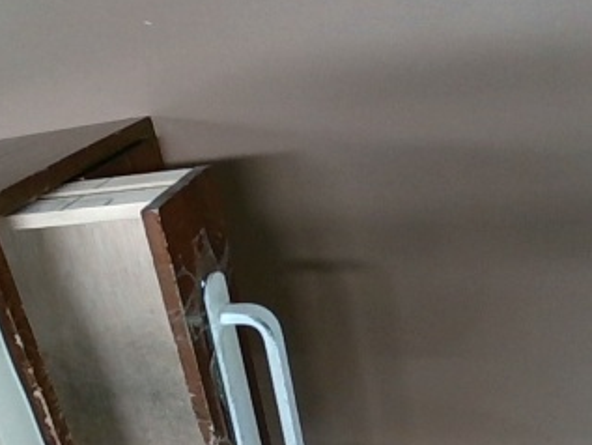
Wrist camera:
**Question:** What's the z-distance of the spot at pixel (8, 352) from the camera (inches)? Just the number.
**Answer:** 15.2

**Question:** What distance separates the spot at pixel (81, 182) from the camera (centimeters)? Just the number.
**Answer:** 44.7

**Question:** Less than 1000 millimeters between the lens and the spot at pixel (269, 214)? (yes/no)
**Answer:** Yes

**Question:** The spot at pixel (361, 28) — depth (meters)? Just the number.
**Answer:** 0.489

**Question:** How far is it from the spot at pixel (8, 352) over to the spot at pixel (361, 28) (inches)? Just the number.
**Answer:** 11.8

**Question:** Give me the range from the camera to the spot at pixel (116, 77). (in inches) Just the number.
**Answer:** 21.6

